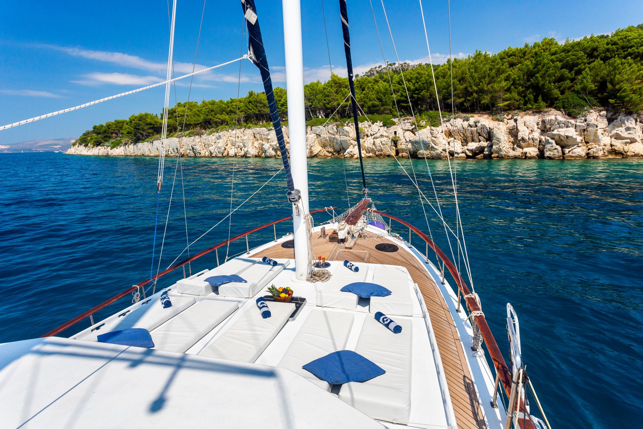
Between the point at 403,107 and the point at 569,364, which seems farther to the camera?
the point at 403,107

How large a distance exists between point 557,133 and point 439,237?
145ft

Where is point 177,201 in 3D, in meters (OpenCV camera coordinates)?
(-15.01, -1.38, 30.84)

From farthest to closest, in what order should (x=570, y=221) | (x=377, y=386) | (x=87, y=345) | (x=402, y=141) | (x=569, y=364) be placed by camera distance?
(x=402, y=141) → (x=570, y=221) → (x=569, y=364) → (x=377, y=386) → (x=87, y=345)

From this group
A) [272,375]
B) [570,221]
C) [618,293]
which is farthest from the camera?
[570,221]

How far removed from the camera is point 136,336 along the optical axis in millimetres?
5293

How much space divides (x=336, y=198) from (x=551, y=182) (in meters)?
23.7

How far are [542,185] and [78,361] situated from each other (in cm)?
3847

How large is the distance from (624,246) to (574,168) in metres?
31.2

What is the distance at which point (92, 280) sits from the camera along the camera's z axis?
44.4ft

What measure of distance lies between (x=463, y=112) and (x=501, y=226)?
2118 inches

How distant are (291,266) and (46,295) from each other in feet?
36.5

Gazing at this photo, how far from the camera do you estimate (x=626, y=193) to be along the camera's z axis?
26484 mm

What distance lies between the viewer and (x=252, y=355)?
17.3 ft

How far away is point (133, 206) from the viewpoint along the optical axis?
93.4 ft

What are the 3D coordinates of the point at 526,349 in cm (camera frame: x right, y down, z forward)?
(597, 391, 859)

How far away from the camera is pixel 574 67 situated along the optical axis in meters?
52.8

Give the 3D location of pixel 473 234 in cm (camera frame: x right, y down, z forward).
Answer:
(946, 126, 1841)

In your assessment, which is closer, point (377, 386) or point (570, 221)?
point (377, 386)

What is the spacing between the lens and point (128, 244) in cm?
1825

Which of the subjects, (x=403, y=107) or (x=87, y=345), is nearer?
(x=87, y=345)

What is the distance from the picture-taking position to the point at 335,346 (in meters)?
5.35

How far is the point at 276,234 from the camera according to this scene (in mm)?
20844
